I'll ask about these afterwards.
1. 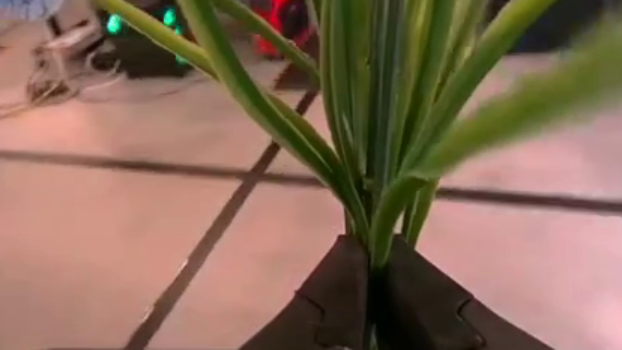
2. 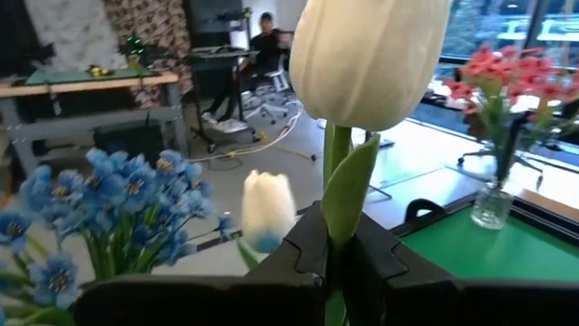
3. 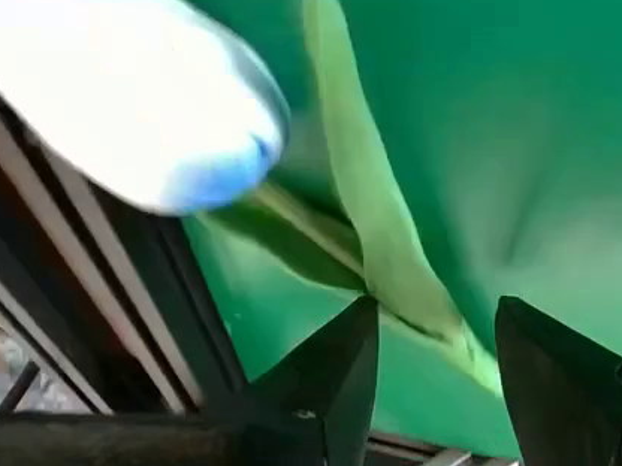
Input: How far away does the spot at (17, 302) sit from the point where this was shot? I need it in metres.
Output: 0.15
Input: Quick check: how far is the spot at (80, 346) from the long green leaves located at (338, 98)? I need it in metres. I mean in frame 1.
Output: 1.71
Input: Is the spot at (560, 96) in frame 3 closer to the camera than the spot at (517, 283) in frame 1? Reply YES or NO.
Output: YES
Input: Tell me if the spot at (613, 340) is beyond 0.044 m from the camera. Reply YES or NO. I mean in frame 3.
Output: YES
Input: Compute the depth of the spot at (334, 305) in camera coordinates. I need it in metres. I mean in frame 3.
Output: 0.13
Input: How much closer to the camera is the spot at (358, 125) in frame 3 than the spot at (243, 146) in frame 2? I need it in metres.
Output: 3.27
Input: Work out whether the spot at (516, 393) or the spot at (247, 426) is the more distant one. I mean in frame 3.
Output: spot at (516, 393)
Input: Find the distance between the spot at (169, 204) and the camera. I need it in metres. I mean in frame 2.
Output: 0.26
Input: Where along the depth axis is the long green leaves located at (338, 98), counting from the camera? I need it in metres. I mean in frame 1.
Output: 0.10
